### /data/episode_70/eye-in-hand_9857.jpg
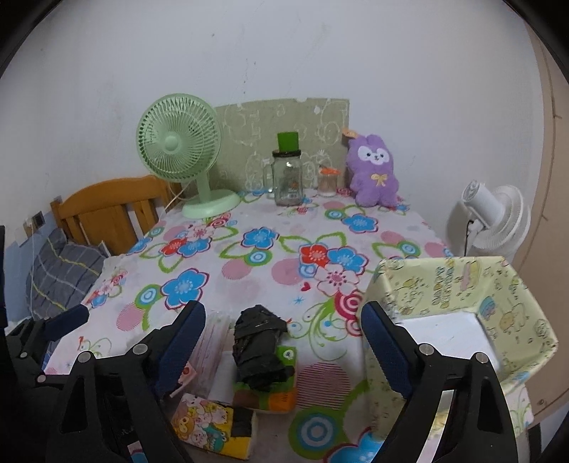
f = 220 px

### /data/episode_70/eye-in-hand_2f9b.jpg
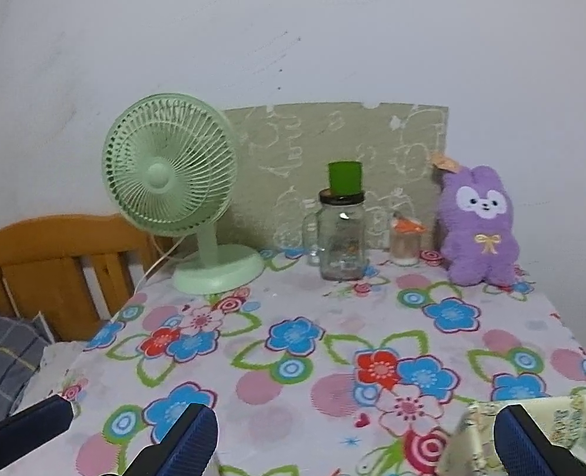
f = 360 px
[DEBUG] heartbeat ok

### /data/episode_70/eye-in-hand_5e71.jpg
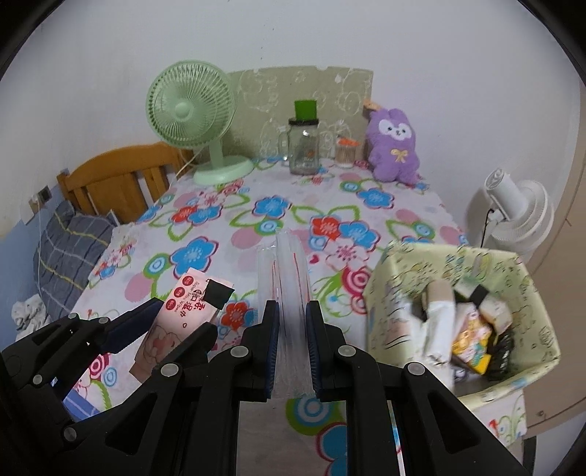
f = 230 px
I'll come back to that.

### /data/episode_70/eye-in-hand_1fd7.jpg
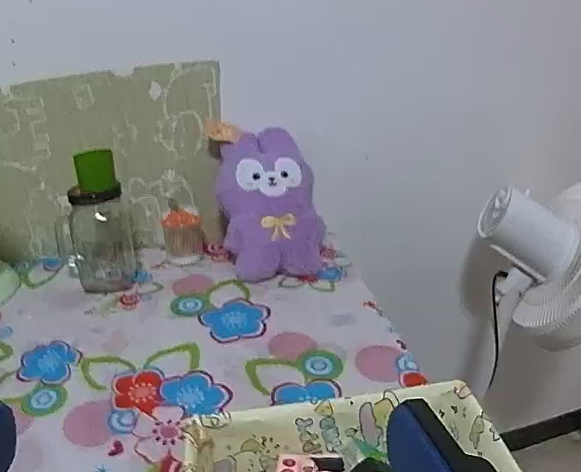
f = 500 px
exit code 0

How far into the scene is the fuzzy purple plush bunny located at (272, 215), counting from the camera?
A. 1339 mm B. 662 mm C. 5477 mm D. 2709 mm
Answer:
B
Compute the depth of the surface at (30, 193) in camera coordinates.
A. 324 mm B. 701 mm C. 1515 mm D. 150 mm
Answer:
B
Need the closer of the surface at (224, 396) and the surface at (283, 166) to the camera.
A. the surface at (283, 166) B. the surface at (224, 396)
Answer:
B
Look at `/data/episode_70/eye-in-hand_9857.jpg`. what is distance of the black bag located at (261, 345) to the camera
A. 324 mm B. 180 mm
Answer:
B
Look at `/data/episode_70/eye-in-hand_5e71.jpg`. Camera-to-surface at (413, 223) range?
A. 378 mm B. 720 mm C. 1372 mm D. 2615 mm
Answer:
A
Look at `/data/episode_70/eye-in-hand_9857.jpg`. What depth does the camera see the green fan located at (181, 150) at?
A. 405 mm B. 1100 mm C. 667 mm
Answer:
A
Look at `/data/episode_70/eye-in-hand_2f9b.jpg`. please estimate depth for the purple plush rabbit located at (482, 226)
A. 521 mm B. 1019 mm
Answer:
A
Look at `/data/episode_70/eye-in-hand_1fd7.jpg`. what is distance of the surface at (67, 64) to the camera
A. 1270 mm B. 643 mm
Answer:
B
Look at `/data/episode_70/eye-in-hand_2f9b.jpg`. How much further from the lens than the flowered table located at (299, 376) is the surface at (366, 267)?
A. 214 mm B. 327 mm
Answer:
A
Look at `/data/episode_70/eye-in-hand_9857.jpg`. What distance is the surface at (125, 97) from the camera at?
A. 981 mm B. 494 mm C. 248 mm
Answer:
B
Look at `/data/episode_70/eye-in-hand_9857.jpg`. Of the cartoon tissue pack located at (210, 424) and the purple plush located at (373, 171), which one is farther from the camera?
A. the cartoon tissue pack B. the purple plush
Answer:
B
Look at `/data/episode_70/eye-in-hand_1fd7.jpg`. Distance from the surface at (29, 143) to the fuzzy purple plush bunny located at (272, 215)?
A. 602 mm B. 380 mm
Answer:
B
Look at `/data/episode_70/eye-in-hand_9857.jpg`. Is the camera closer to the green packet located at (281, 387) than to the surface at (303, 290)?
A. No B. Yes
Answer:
B
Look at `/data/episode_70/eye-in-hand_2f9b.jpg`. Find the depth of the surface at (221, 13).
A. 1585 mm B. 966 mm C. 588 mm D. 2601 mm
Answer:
C
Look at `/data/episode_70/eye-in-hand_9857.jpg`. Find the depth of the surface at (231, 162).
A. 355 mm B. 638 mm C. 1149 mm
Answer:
B
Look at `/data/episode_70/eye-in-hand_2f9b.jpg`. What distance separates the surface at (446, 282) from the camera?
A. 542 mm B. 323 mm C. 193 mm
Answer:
A
